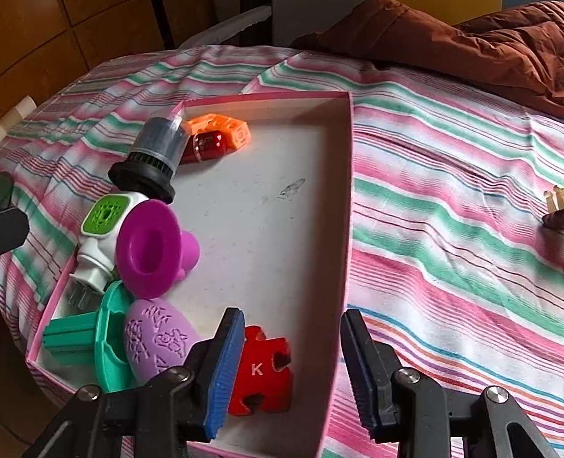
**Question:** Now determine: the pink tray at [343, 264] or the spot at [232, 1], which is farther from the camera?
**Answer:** the spot at [232, 1]

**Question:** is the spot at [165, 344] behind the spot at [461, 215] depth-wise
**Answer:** no

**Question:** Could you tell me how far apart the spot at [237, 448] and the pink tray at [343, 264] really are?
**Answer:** roughly 4.5 in

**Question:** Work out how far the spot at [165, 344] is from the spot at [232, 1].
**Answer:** roughly 61.3 in

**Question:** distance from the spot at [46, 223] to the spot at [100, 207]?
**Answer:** roughly 5.8 in

